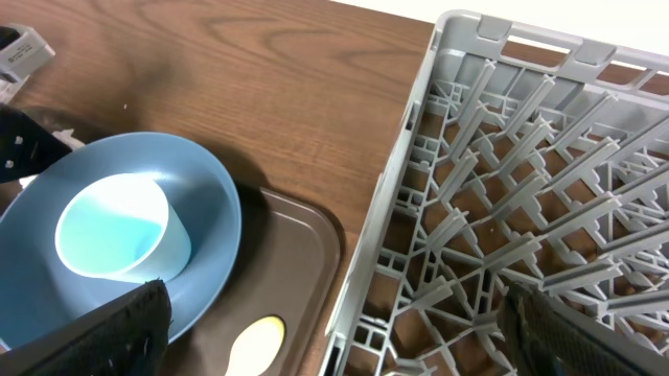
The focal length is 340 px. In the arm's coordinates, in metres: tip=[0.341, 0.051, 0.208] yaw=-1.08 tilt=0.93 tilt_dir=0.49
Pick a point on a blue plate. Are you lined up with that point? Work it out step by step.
Blue plate: pixel (49, 296)
Going straight down, the gripper lands at: (332, 343)
Offset right in the picture ≈ -0.241 m
Offset up in the picture ≈ 0.041 m
Picture right, in the arm's axes = (cos(yaw), sin(yaw)) = (cos(-1.08), sin(-1.08)) = (0.471, -0.882)
Picture up, in the arm's axes = (-sin(yaw), cos(yaw)) = (0.882, 0.471)
Move = offset right × picture right + offset up × picture up = -0.241 × (0.471, -0.882) + 0.041 × (0.882, 0.471) = (-0.077, 0.232) m
New position = tip + move = (0.341, 0.051) + (-0.077, 0.232) = (0.264, 0.283) m
Distance to move = √((-0.077)² + 0.232²) = 0.244 m
Lined up (within 0.02 m)? 0.244 ≥ 0.02, so no
